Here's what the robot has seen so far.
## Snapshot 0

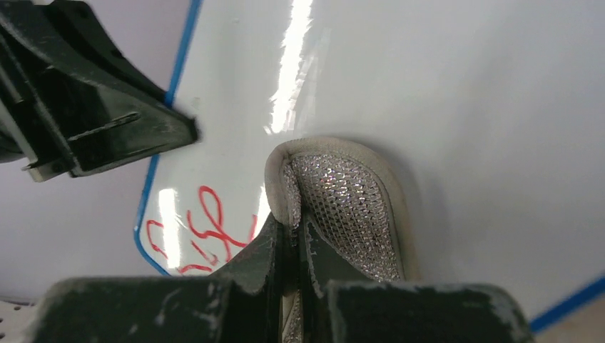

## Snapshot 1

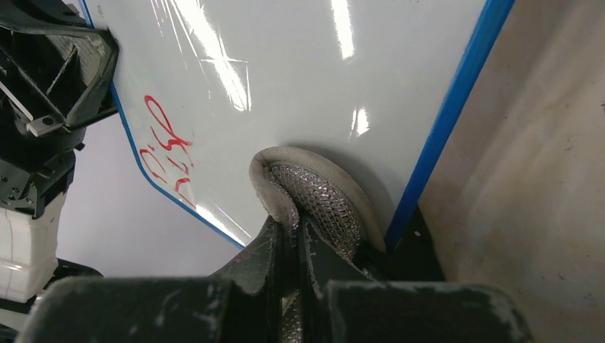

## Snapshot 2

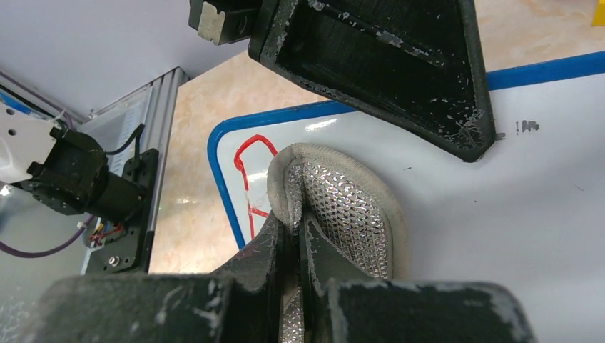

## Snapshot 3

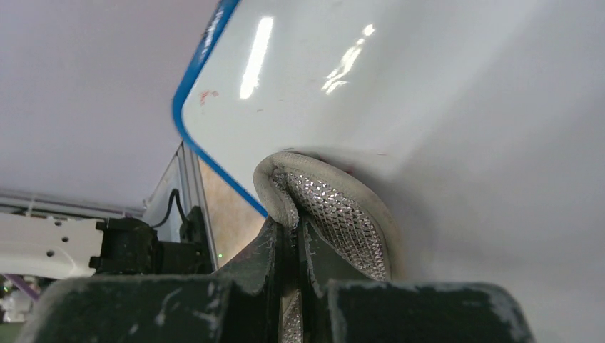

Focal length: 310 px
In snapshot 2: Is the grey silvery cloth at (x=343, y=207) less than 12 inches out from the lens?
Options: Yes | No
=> Yes
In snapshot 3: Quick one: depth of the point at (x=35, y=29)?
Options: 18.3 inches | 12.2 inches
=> 18.3 inches
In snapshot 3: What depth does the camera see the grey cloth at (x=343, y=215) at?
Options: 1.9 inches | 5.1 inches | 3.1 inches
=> 5.1 inches
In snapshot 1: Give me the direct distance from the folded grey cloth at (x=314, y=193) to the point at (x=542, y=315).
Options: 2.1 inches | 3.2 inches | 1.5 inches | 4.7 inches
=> 3.2 inches
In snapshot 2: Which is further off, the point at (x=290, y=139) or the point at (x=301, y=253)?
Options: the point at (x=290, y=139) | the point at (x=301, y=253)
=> the point at (x=290, y=139)
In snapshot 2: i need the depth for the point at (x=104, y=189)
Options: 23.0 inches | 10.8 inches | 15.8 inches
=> 15.8 inches
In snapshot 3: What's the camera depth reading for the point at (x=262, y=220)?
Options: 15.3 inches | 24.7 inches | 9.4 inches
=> 15.3 inches
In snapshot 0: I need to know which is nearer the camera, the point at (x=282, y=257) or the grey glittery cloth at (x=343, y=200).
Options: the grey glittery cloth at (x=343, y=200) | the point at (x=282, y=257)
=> the point at (x=282, y=257)
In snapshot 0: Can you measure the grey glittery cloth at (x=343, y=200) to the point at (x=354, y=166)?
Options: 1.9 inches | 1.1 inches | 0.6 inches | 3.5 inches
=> 0.6 inches
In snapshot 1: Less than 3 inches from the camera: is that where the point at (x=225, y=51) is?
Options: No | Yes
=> No
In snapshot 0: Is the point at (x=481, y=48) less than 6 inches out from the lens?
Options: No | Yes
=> Yes
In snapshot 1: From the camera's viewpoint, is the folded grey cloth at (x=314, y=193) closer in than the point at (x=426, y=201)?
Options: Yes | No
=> Yes
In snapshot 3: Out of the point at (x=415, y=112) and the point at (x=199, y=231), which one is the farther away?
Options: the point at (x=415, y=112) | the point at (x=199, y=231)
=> the point at (x=199, y=231)
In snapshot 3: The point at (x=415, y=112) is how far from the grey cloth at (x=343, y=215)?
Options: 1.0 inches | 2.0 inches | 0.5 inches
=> 2.0 inches
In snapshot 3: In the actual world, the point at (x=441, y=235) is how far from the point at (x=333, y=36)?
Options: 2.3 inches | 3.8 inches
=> 3.8 inches
